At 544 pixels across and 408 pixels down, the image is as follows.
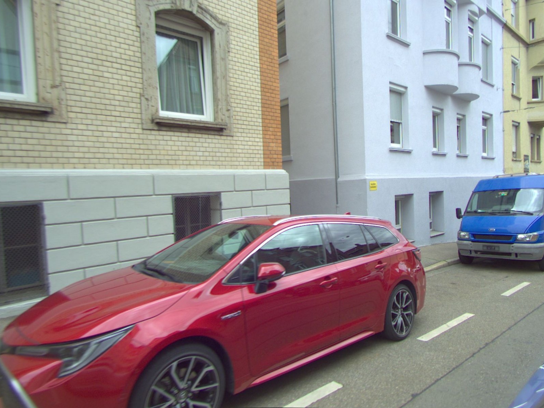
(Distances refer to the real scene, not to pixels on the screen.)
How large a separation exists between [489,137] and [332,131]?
10.1 m

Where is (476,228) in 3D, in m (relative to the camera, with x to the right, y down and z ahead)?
(5.07, 0.59, 8.25)

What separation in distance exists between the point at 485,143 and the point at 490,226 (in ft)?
31.4

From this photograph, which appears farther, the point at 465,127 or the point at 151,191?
the point at 465,127

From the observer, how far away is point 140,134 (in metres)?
5.34

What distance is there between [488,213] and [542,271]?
5.49ft

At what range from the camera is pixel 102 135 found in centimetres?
500

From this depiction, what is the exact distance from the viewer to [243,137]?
6581mm

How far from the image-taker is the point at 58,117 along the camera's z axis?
4.65m

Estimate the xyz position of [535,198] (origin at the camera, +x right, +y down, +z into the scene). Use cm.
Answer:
(712, -15, 898)

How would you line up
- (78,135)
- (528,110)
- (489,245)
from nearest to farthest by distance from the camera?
1. (78,135)
2. (489,245)
3. (528,110)

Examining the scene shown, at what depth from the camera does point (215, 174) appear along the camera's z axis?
608cm

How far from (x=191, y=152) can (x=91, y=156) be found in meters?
1.57

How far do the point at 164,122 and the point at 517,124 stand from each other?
19.6 m

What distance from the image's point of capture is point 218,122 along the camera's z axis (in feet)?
19.9

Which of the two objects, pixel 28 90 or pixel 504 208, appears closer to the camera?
pixel 28 90

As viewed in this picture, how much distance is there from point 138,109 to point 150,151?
0.64 meters

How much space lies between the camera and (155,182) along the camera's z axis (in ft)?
17.8

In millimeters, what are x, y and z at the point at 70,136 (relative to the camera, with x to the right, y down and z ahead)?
(-2804, -899, 4751)

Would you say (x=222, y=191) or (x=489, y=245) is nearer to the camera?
(x=222, y=191)

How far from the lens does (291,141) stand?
11370 mm

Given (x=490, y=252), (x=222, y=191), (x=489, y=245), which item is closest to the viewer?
(x=222, y=191)

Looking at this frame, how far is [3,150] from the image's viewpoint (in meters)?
4.30
